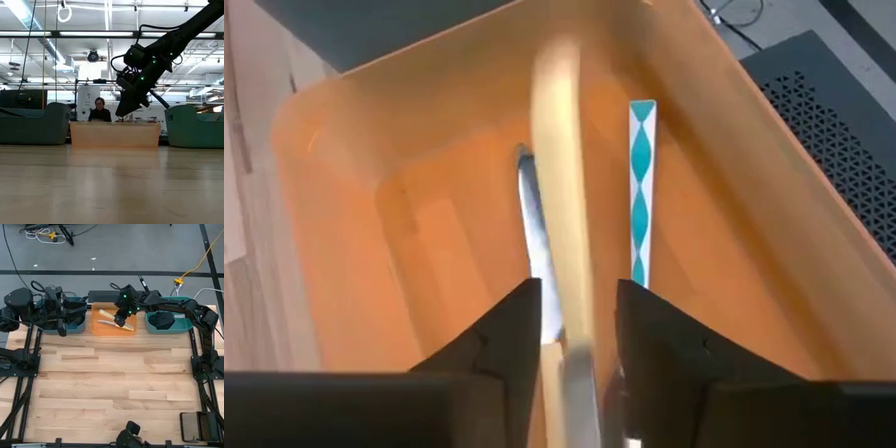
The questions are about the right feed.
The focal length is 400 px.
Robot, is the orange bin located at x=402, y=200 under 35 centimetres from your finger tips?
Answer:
yes
